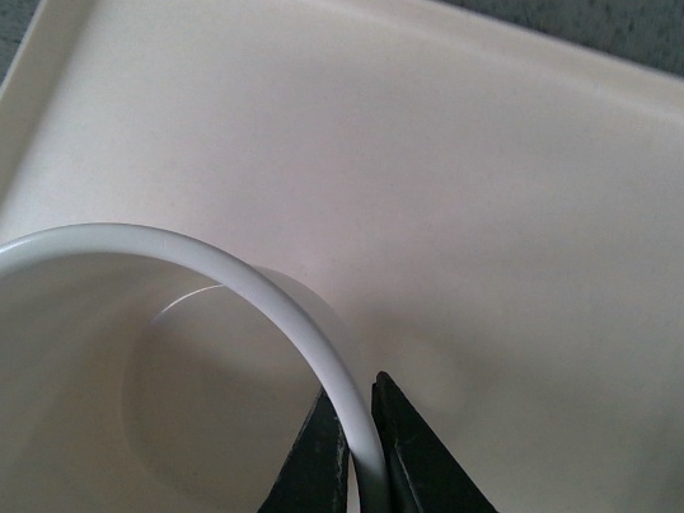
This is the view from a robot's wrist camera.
Looking through the camera, pixel column 666, row 80 is about 18.2 centimeters away.
The distance from the camera to pixel column 368, row 283 is 19.2 centimeters.
The direct distance between pixel column 158, row 372 and pixel column 85, row 191 works out to 9.4 centimeters.
The z-distance from the camera to pixel column 85, row 191 is 21.2 centimeters.
